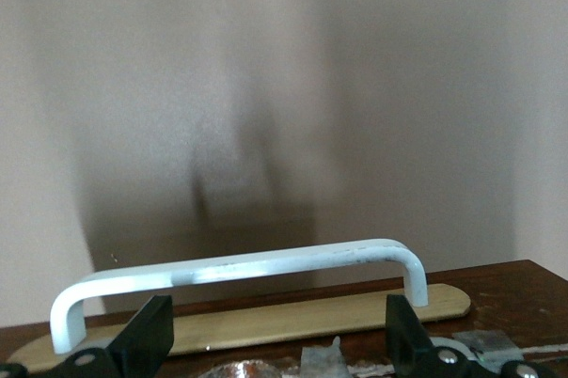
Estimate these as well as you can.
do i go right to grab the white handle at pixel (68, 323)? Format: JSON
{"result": false}
